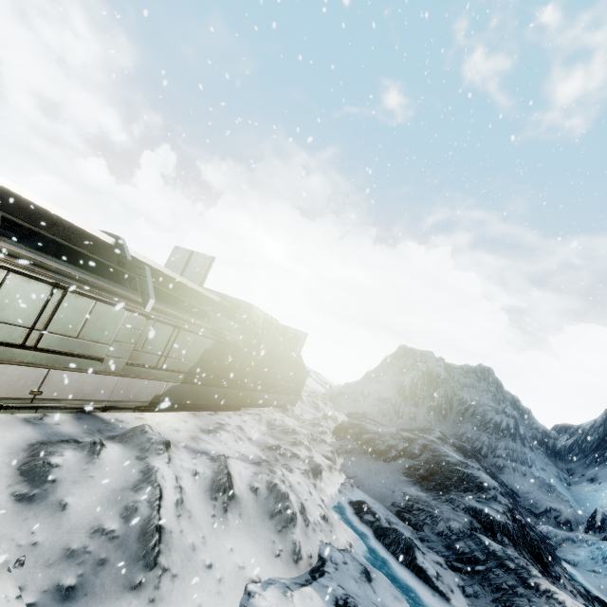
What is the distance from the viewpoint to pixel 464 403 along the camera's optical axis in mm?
32906

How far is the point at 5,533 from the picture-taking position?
4.33 m

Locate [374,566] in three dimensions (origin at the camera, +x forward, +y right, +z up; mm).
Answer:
(8641, 2012, -7493)

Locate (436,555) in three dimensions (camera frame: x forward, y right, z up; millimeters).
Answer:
(9930, 4360, -8239)

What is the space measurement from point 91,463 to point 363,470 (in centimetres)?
1310

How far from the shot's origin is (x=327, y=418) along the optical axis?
22.4 m

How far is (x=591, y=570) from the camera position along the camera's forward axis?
48.1 ft

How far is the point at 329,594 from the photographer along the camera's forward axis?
6176mm

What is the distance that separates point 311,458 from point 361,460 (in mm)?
6195

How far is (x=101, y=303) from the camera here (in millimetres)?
7465

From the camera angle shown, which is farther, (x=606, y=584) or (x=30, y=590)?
(x=606, y=584)

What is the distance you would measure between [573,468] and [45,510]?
44368 millimetres

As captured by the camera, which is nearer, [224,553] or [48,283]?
[224,553]

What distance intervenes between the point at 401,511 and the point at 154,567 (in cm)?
1070

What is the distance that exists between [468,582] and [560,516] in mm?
19121

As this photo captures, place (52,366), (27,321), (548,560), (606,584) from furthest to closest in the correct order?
(606,584)
(548,560)
(52,366)
(27,321)

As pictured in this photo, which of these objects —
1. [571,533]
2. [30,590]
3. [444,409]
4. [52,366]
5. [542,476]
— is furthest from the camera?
[444,409]

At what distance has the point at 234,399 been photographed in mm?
13961

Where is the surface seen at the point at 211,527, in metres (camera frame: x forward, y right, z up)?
(6.19, -1.87, -4.57)

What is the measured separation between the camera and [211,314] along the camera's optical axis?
1251cm

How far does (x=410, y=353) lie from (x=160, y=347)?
115 ft

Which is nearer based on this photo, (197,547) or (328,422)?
(197,547)

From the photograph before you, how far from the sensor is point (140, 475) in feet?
20.0
